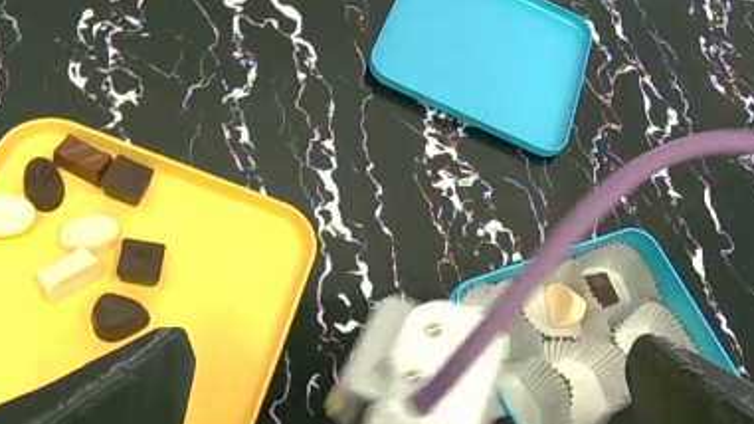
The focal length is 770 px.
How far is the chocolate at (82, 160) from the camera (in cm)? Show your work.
True size ≈ 3.6 cm
Edges: (58, 148), (106, 172)
Apparent size = √((106 - 58)² + (172 - 148)²) = 54 px
Distance from the camera = focal length × true size / apparent size = 770 × 3.6 / 54 = 51.3 cm
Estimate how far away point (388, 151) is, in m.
0.618
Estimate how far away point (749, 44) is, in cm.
84.6
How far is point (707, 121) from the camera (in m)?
0.761
